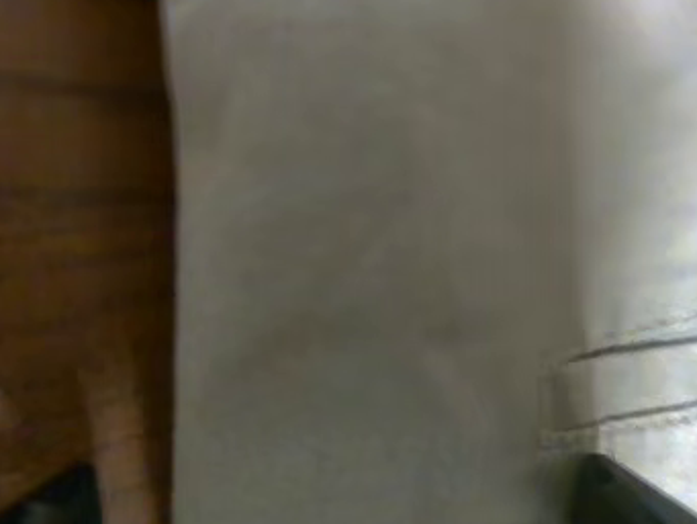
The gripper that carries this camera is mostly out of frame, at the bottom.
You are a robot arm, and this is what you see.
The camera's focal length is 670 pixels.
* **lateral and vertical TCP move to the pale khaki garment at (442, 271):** Right: 2 centimetres; up: 3 centimetres.
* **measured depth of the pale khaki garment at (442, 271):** 10 centimetres.
